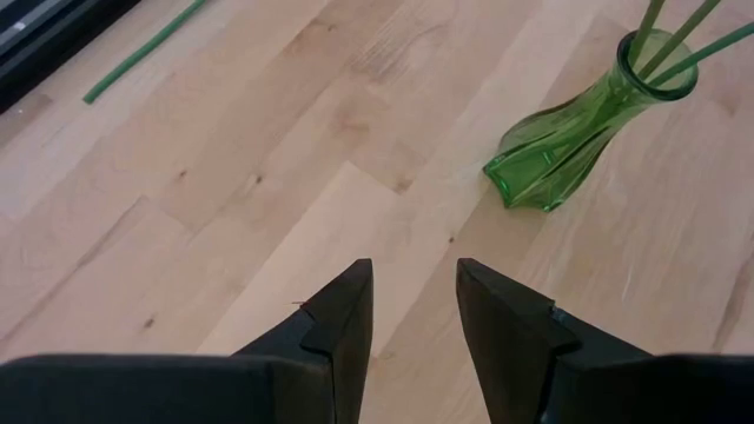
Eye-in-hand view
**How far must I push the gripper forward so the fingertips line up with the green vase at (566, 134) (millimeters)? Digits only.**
125

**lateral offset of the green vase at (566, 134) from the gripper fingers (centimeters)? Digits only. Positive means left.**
-9.6

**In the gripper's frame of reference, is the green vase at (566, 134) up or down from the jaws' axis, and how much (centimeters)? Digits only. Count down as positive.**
-2.5

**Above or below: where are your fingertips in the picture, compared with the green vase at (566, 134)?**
below

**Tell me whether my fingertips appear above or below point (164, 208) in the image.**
below

